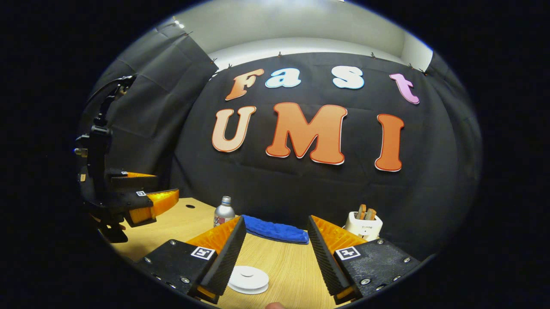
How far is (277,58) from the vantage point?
0.779 metres

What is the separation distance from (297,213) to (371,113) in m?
0.617

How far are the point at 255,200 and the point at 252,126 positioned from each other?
425mm

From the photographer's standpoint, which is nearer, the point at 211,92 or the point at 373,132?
the point at 373,132

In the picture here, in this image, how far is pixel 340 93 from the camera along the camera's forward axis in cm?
54.7

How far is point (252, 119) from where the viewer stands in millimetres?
697

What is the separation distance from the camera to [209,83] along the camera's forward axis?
0.967m

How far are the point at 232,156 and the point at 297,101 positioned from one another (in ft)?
1.521

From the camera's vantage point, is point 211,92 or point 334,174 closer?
point 334,174

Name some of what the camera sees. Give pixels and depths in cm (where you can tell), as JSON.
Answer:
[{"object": "white teacup lid", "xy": [249, 279]}, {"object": "folded blue cloth", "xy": [275, 231], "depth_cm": 48.1}, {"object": "bottle", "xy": [223, 211], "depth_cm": 33.6}]

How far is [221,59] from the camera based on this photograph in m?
1.051

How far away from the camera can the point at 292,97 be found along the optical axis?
2.101 feet

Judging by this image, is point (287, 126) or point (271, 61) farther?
point (271, 61)

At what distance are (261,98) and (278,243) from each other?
0.823 meters

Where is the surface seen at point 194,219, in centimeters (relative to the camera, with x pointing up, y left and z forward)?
(-31.6, 37.5, 47.6)

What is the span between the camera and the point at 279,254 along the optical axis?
347mm

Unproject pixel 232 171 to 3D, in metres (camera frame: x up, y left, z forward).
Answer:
(-0.084, 0.231, 0.688)

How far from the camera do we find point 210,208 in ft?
2.202
